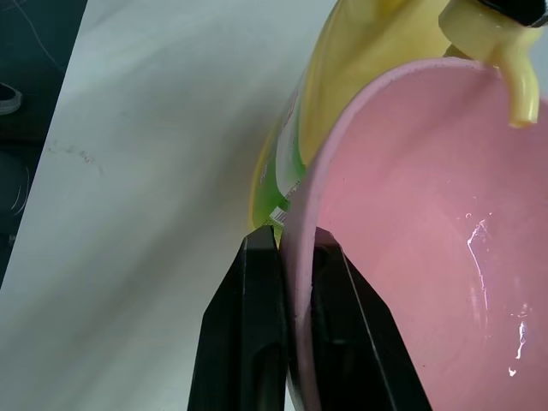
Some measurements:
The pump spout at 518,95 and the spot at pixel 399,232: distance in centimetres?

6.5 centimeters.

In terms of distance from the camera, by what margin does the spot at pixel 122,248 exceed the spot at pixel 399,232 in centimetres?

10.2 centimeters.

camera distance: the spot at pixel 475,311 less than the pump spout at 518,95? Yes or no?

No.

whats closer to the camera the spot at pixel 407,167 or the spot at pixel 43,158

The spot at pixel 407,167.

